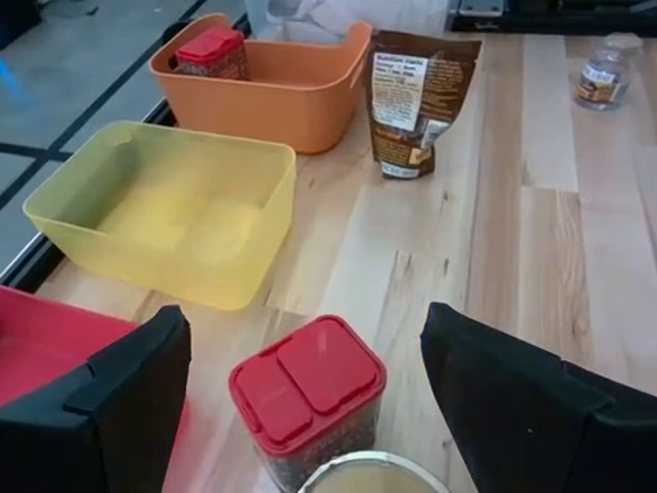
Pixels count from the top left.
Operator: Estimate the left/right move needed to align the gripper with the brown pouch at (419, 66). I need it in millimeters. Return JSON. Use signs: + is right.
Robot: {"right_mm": 109}
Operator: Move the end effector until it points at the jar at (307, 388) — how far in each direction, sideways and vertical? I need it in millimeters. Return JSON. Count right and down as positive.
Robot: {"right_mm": 9, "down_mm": 72}
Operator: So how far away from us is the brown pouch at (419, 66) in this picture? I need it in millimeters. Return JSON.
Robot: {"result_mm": 340}
